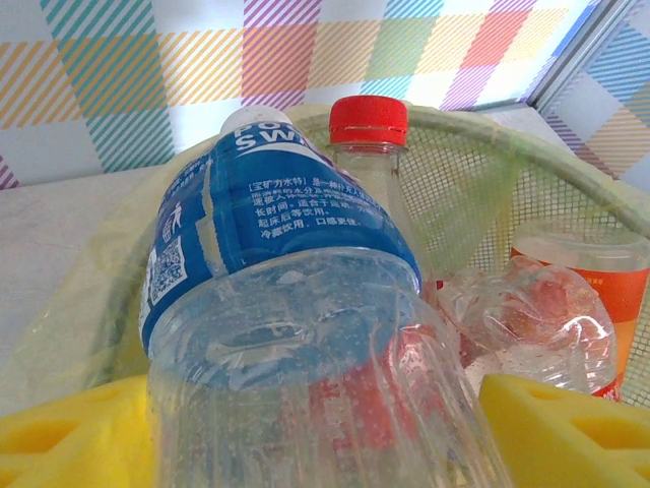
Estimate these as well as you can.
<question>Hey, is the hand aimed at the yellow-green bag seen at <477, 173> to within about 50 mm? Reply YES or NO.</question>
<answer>NO</answer>
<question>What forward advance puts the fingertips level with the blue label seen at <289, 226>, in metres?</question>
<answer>0.010 m</answer>
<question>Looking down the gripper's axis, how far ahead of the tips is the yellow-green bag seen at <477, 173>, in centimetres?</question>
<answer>15.6 cm</answer>
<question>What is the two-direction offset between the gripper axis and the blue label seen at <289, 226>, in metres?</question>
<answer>left by 0.007 m; up by 0.039 m</answer>
